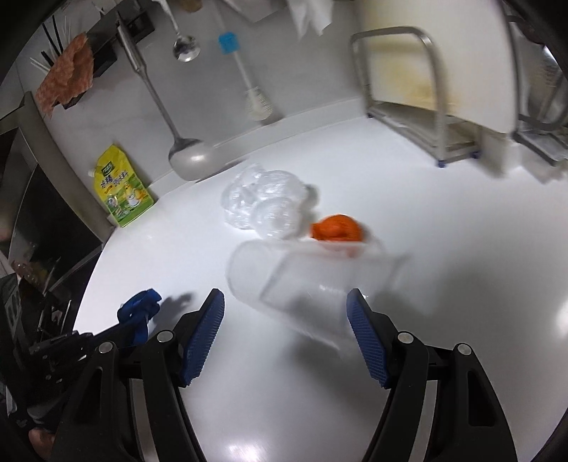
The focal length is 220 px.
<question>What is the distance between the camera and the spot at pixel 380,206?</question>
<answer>The spot at pixel 380,206 sits about 19.6 centimeters away.</answer>
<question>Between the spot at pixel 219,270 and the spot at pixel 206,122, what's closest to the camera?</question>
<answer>The spot at pixel 219,270 is nearer the lens.</answer>
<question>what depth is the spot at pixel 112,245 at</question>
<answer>Roughly 38.9 centimeters.</answer>
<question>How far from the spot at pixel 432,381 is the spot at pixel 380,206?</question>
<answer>About 16.1 centimeters apart.</answer>
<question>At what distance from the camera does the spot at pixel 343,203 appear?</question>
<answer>That's 21.5 centimeters.</answer>
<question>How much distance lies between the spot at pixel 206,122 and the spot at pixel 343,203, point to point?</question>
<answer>roughly 30.5 centimeters</answer>
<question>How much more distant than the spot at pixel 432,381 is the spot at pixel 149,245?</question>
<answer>I'd say 21.8 centimeters.</answer>
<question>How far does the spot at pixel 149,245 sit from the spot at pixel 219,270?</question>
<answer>They're about 18.2 centimeters apart.</answer>
